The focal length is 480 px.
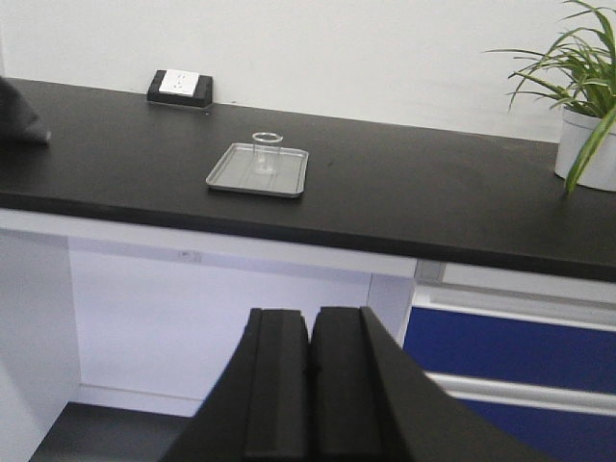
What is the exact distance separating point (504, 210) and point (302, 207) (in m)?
0.334

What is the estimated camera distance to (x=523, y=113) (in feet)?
4.216

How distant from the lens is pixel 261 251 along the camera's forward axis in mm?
647

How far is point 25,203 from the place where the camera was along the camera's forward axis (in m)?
0.627

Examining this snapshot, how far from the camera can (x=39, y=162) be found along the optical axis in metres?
0.732

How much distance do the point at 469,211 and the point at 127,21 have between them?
3.297 feet

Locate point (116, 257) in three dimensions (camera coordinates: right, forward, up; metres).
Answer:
(-0.438, 1.098, -0.096)

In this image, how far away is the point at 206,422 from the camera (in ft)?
0.249

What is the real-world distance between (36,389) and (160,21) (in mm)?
922

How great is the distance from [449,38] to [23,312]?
45.40 inches

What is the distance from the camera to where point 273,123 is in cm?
115.2

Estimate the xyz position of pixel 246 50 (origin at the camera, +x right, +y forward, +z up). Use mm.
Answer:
(-160, 1254, 434)

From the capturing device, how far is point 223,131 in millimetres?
1029

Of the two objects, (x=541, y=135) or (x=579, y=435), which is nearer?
(x=579, y=435)

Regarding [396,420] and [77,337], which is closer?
[396,420]

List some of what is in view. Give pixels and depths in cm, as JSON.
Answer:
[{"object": "potted plant", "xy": [583, 106], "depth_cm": 91.1}]

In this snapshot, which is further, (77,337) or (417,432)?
(77,337)

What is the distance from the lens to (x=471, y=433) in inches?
2.80
